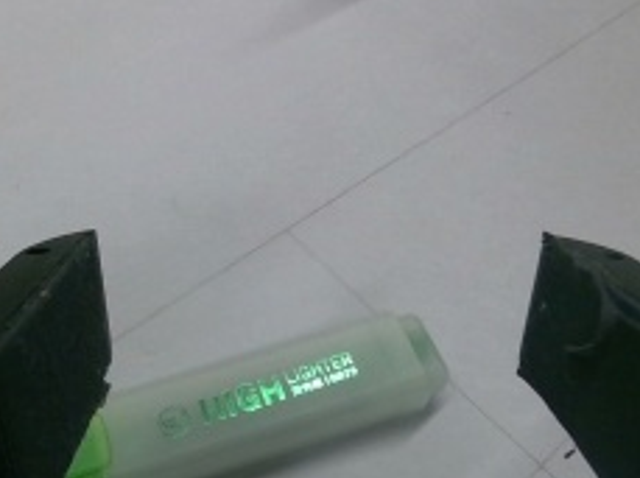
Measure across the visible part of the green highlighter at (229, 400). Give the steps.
Real size ≈ 2.4 cm
Opposite edges: (218, 364), (251, 465)
Size in pixels = √((251 - 218)² + (465 - 364)²) = 106 px
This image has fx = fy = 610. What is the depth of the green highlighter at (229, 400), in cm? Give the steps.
Distance from the camera = focal length × real size / size in pixels = 610 × 2.4 / 106 = 13.8 cm
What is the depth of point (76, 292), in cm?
9.7
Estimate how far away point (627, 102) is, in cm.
21.3
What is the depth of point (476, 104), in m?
0.21
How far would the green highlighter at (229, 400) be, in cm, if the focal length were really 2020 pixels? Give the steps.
Distance from the camera = focal length × real size / size in pixels = 2020 × 2.4 / 106 = 45.7 cm
